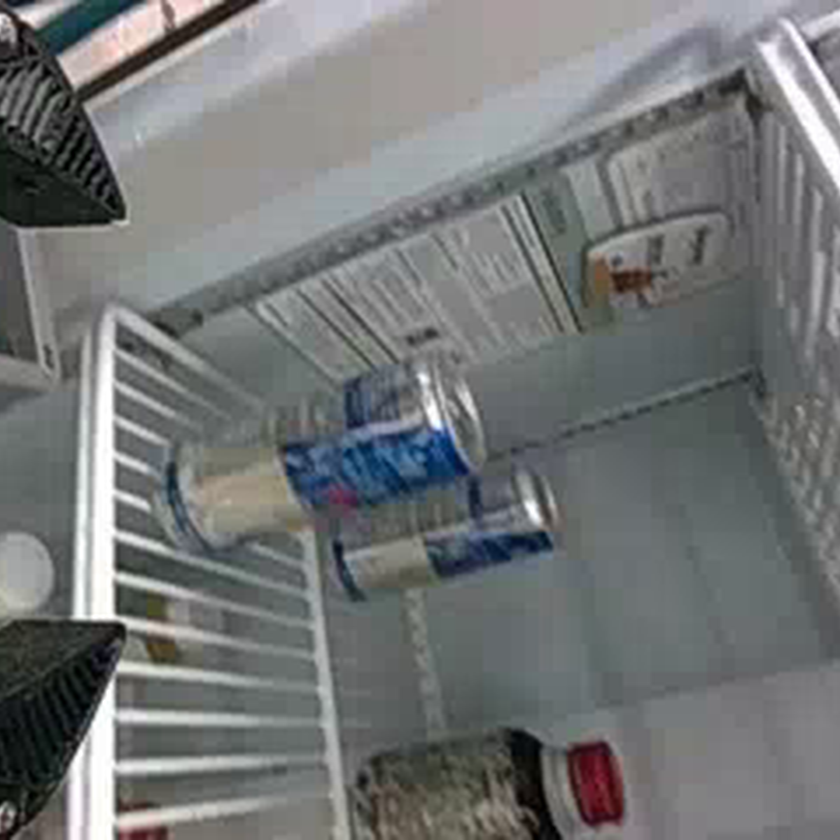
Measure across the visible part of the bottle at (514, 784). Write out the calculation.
Physical span ≈ 13.0 cm
Endpoints: (355, 784), (621, 784)
Apparent span = 621 - 355 = 266 px
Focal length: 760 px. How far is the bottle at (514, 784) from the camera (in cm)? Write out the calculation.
Depth = focal length × physical span / apparent span = 760 × 13.0 / 266 = 37.1 cm
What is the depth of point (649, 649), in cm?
51.8
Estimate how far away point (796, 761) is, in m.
0.448
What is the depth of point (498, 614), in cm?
56.5
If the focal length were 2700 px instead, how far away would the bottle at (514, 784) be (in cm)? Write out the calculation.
Depth = focal length × physical span / apparent span = 2700 × 13.0 / 266 = 132.0 cm
